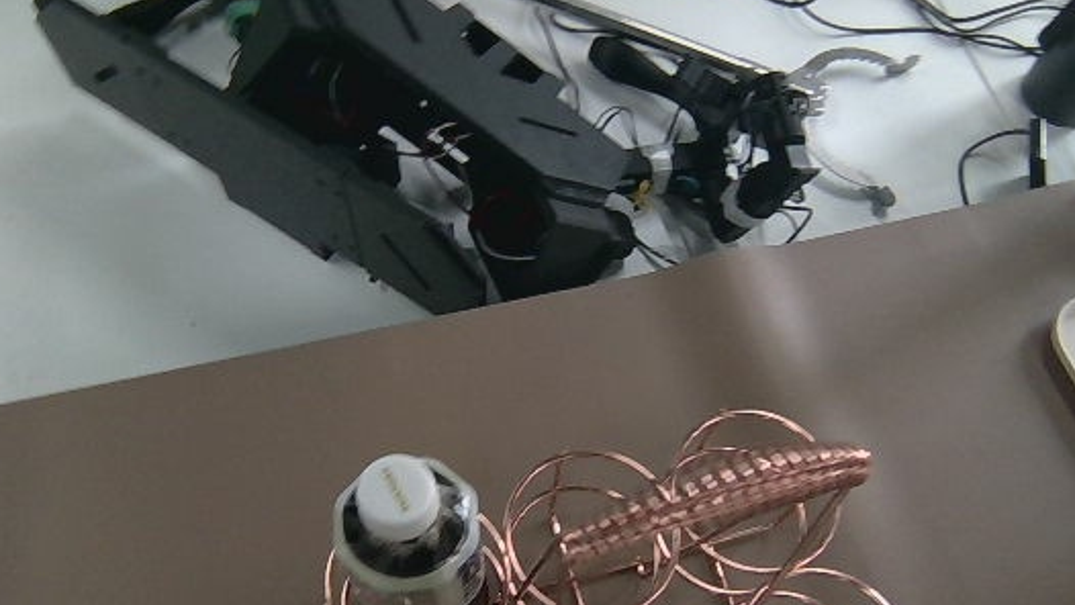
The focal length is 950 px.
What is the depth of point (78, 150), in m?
0.758
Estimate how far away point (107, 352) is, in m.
0.696
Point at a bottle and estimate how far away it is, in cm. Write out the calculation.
Pixel: (407, 552)
Edges: (342, 567), (480, 550)
Span in pixels = sqrt((480 - 342)^2 + (567 - 550)^2) = 139 px
True span: about 5.5 cm
Depth = focal length * true span / span in pixels = 950 * 5.5 / 139 = 37.6 cm
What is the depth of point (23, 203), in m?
0.734
